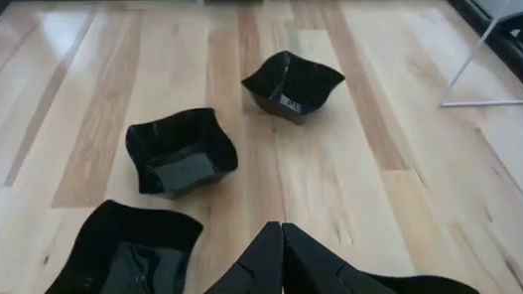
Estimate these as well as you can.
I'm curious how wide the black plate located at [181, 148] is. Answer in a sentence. Side to side, the width of the black plate located at [181, 148] is about 9.2 centimetres.
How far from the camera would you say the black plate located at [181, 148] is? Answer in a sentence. The z-distance from the camera to the black plate located at [181, 148] is 32.8 centimetres.
